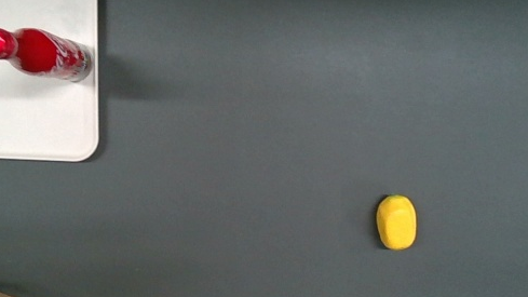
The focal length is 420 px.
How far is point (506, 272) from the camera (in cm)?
64.1
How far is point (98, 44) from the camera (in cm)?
56.2
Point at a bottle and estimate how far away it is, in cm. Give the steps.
Location: (38, 52)
Endpoints: (29, 74), (38, 29)
Span in pixels = √((38 − 29)² + (74 − 29)²) = 46 px
Actual span ≈ 4.8 cm
Distance = focal length × actual span ÷ span in pixels = 420 × 4.8 ÷ 46 = 43.8 cm
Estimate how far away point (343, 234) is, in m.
0.619
